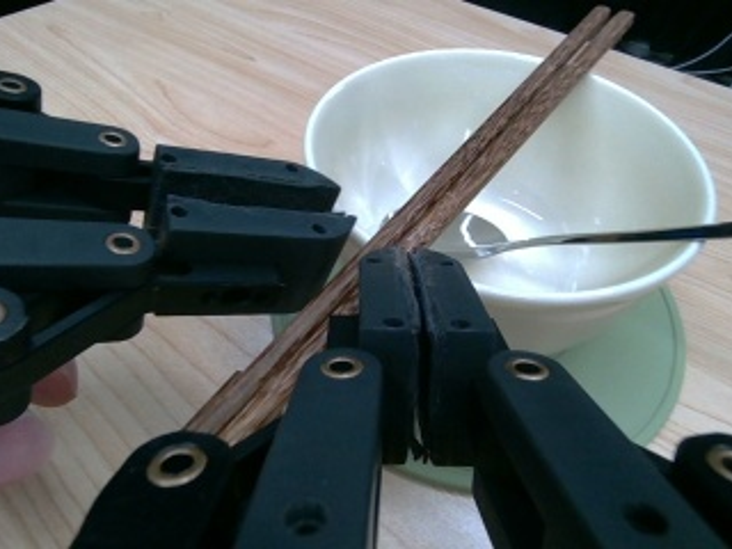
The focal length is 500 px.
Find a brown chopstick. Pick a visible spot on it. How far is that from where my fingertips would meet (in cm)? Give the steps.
Where the fingertips would meet: pixel (404, 303), depth ≈ 11.2 cm
Brown chopstick: pixel (250, 401), depth ≈ 8.7 cm
Forward = object depth - fingertip depth = 8.7 - 11.2 = -2.5 cm
Right of the fingertips ≈ -2.9 cm
Down from the fingertips ≈ 1.6 cm
Distance = sqrt(forward^2 + right^2 + down^2) = sqrt((-2.5)^2 + (-2.9)^2 + 1.6^2) = 4.1 cm
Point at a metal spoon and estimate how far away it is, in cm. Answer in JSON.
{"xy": [486, 243], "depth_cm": 18.3}
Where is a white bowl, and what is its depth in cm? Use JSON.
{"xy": [607, 172], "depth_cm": 18.3}
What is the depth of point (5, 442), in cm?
10.0
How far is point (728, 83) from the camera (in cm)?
152.0
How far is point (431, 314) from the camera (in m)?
0.077
